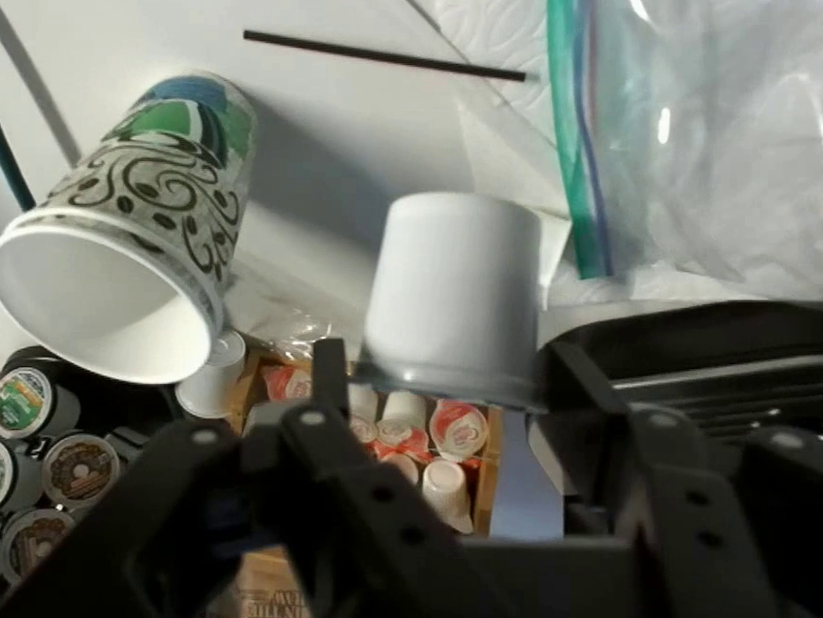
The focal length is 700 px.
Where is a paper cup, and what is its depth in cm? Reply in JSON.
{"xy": [158, 184], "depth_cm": 26.0}
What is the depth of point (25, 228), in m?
0.239
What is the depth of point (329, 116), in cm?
32.3
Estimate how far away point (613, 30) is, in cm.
26.1
